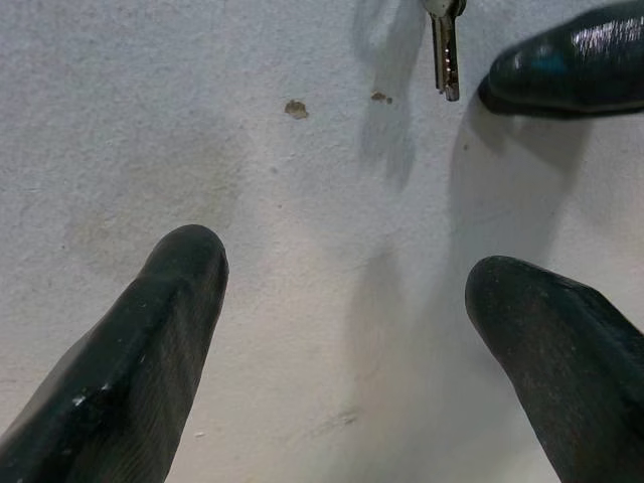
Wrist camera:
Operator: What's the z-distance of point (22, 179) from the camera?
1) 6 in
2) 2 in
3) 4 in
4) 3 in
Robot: 1
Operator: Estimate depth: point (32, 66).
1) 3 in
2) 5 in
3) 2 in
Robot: 2
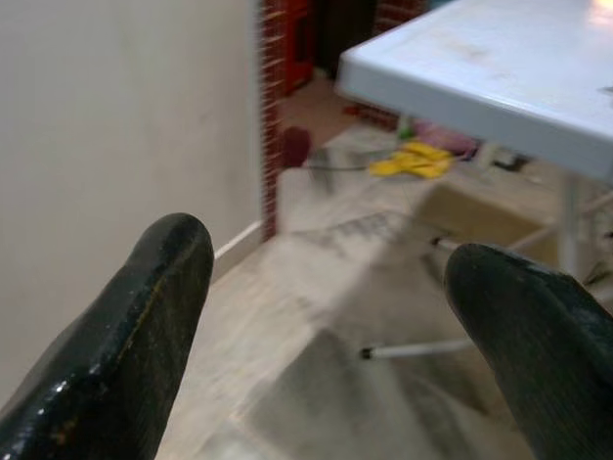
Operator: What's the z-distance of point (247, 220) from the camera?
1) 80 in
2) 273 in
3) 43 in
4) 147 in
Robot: 3
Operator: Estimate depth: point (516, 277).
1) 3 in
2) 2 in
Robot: 1
